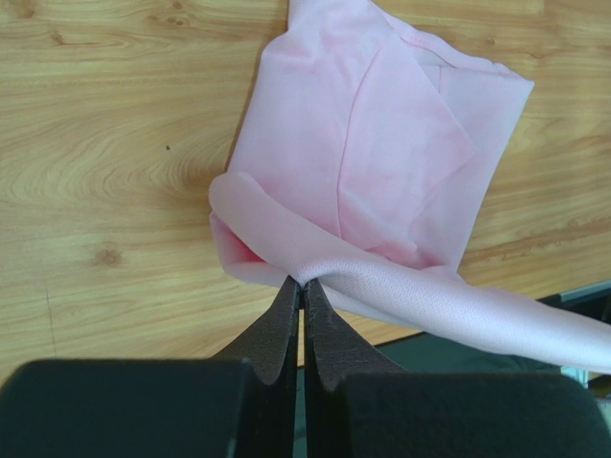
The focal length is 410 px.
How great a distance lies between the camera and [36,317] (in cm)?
26.9

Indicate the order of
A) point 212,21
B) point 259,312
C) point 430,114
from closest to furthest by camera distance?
point 212,21
point 259,312
point 430,114

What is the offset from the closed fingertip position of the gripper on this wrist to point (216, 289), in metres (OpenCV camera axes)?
(-0.066, 0.025, 0.162)

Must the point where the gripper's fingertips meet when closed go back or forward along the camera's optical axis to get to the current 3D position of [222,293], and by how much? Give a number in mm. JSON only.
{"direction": "forward", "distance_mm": 164}

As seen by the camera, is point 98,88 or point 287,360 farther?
point 98,88

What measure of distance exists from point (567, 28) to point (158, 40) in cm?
39.1

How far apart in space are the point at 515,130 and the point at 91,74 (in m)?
0.37

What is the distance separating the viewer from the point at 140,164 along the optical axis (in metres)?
0.28

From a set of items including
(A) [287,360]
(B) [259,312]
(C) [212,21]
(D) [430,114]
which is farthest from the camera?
(D) [430,114]

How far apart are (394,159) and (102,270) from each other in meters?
0.24

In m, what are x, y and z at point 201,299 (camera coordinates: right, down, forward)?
(-0.078, 0.053, 0.308)

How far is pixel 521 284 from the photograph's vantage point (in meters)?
0.43

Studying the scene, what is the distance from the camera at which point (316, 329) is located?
9.5cm

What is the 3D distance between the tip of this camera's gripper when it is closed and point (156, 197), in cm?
17.8

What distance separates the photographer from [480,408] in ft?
0.10

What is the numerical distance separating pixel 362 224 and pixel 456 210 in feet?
0.32

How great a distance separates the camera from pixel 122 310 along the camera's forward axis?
0.945 feet

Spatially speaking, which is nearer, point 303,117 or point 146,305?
point 146,305

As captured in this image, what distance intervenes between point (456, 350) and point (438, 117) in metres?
0.22

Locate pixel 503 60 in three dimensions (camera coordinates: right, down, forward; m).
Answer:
(0.186, -0.158, 0.386)

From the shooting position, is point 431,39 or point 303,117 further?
point 431,39

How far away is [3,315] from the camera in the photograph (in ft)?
0.86

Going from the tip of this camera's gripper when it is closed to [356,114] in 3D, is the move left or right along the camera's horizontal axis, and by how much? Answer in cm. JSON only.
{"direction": "right", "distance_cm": 4.2}

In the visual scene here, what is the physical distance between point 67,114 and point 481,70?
337 mm

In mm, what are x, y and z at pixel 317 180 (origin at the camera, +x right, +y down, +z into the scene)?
(9, -38, 325)

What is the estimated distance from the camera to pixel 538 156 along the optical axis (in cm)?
41.6

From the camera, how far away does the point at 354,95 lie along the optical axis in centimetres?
32.9
